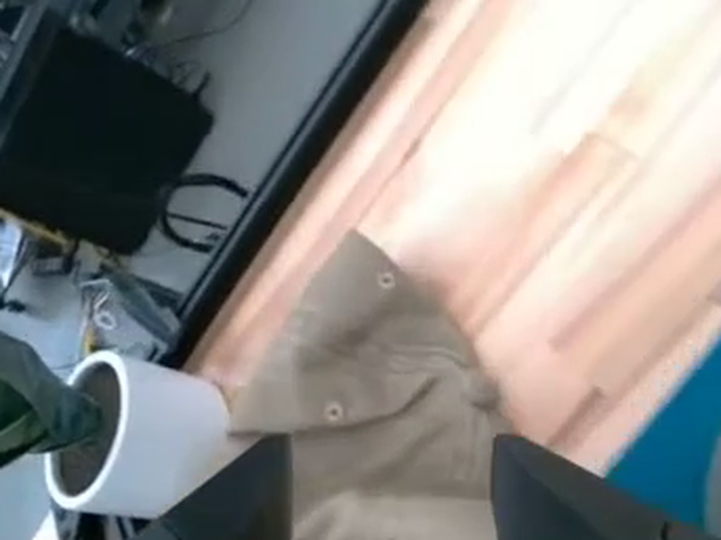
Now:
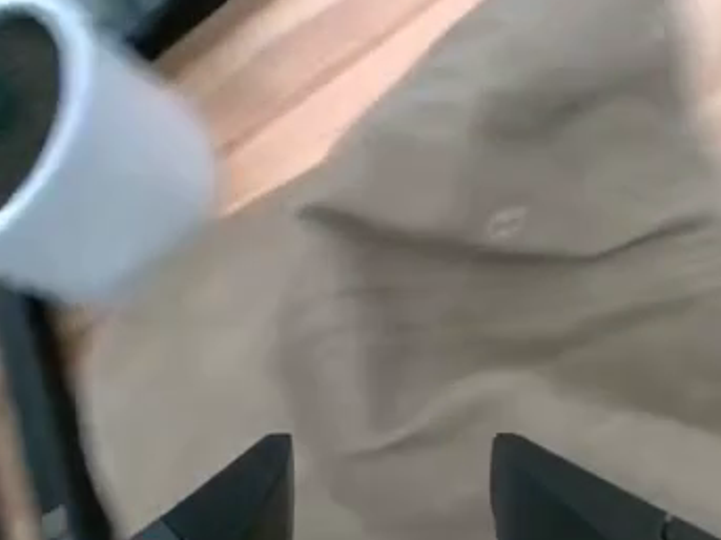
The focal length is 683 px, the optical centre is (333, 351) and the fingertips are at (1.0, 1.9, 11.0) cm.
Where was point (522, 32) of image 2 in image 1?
[311, 313]
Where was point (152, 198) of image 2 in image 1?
[183, 440]
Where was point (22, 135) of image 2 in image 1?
[107, 428]
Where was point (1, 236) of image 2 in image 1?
[104, 485]
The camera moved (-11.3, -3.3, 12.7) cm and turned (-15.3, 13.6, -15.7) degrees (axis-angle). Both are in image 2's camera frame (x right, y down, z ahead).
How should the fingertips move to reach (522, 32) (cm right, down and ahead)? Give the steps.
In image 1: (311, 313)
Lens distortion: small
Without the rotation = (311, 313) rotated by (15.3, -13.6, 15.7) degrees = (179, 91)
Disparity in x = 179 - 522 = -343 px
Pixels from centre = 179 - 333 = -154 px
Depth = (focal length · move right - pixels from centre · move ahead) / disparity = (683 · (-11.3) - (-154) · 12.7) / (-343) = (-7717.9 - (-1955.8)) / (-343) = -5762.1 / (-343) = 16.8 cm
Right of the camera = (x - centre x) · depth / focal length = (522 - 333) · 16.8 / 683 = 4.6 cm
Down from the camera = (y - centre y) · depth / focal length = (32 - 351) · 16.8 / 683 = -7.8 cm
Offset = (right, down, depth) - fingertips = (4.6, -7.8, 16.8) - (1.0, 1.9, 11.0) = (3.6, -9.7, 5.8) cm
If I closed now, would that point be between the fingertips? no
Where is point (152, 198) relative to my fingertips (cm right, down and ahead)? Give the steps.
In image 1: (183, 440)
Lens distortion: small
Without the rotation = (183, 440) rotated by (15.3, -13.6, 15.7) degrees = (4, 185)
Disparity in x = 4 - 152 = -148 px
Pixels from centre = 4 - 333 = -329 px
Depth = (focal length · move right - pixels from centre · move ahead) / disparity = (683 · (-11.3) - (-329) · 12.7) / (-148) = (-7717.9 - (-4178.3)) / (-148) = -3539.6 / (-148) = 23.9 cm
Right of the camera = (x - centre x) · depth / focal length = (152 - 333) · 23.9 / 683 = -6.3 cm
Down from the camera = (y - centre y) · depth / focal length = (198 - 351) · 23.9 / 683 = -5.4 cm
Offset = (right, down, depth) - fingertips = (-6.3, -5.4, 23.9) - (1.0, 1.9, 11.0) = (-7.3, -7.3, 12.9) cm
If I closed now, would that point be between the fingertips? no
